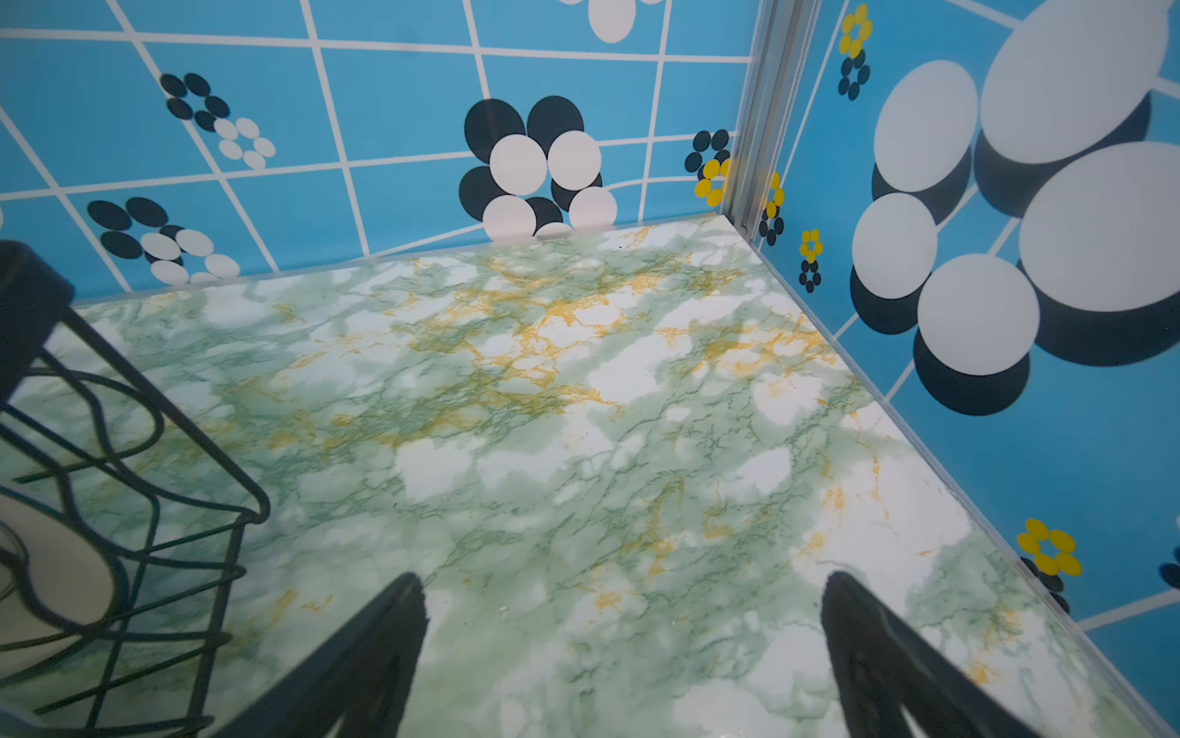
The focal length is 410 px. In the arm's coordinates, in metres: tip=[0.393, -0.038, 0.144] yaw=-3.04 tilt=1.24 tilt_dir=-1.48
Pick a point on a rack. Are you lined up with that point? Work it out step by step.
Rack: at (191, 460)
Where the gripper would land if lowered straight down: (604, 696)
Error right in the picture ≈ -0.254 m
Error up in the picture ≈ 0.103 m
Picture right, in the arm's axes = (cos(yaw), sin(yaw)) = (cos(-3.04), sin(-3.04)) = (-0.995, -0.101)
Picture up, in the arm's axes = (-sin(yaw), cos(yaw)) = (0.101, -0.995)
Move = error right × picture right + error up × picture up = -0.254 × (-0.995, -0.101) + 0.103 × (0.101, -0.995) = (0.263, -0.077) m
Target = tip + move = (0.393, -0.038) + (0.263, -0.077) = (0.656, -0.115) m
Distance to move = √(0.263² + (-0.077)²) = 0.274 m
Lined up (within 0.02 m)? 0.274 ≥ 0.02, so no
